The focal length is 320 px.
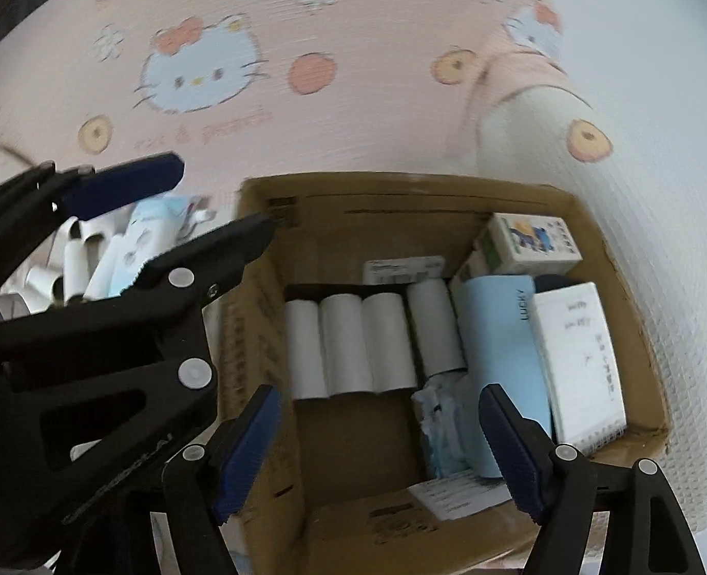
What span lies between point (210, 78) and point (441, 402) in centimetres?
51.6

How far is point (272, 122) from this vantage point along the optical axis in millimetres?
404

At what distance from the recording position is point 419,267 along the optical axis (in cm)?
30.1

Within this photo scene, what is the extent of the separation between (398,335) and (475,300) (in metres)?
0.092

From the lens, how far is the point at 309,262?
27.7cm

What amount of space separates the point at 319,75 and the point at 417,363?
1.303ft

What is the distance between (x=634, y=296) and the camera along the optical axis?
0.197m

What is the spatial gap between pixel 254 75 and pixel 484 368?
46.6 cm

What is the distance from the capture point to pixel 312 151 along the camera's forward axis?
1.371ft

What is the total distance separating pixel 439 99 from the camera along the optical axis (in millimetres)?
381

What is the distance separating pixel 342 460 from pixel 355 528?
107 millimetres

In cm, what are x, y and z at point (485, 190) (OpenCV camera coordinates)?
(10.6, -8.0, 23.2)

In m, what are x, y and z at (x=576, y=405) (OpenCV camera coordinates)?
(0.171, 0.090, 0.186)

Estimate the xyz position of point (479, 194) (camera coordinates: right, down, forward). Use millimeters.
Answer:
(101, -77, 234)

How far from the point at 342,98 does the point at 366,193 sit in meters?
0.261

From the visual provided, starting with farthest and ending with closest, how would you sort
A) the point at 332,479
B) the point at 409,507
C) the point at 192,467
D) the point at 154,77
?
the point at 154,77, the point at 332,479, the point at 409,507, the point at 192,467

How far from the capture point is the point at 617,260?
217 mm

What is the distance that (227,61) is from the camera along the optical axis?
1.134 feet

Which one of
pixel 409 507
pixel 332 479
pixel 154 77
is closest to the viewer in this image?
pixel 409 507

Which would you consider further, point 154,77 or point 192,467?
point 154,77

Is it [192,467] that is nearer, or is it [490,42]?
[192,467]

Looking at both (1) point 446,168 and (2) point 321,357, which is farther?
(1) point 446,168

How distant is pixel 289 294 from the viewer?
310mm
